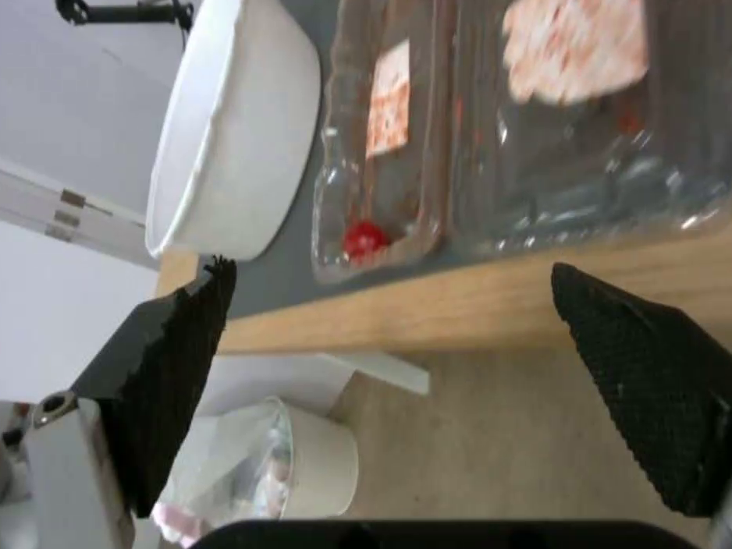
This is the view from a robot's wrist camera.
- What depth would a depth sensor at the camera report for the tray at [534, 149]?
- The depth is 17.6 centimetres.
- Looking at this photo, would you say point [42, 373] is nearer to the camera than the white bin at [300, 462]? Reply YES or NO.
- YES
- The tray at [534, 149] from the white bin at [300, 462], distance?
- It's about 108.4 centimetres.
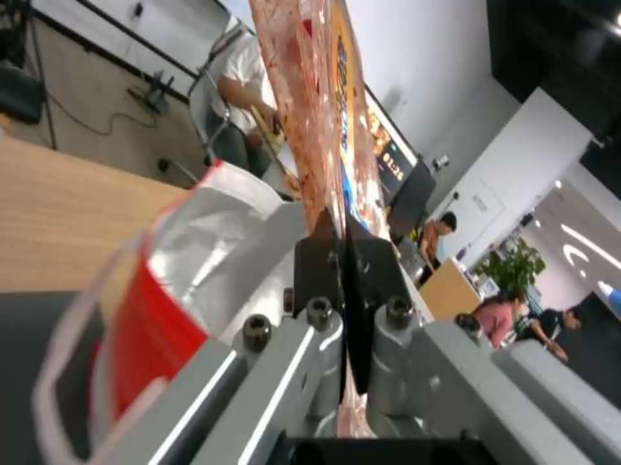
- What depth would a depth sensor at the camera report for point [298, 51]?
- The depth is 12.5 centimetres.
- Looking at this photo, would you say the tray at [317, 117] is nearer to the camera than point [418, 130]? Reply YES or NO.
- YES
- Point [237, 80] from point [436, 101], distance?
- It's about 418.2 centimetres.
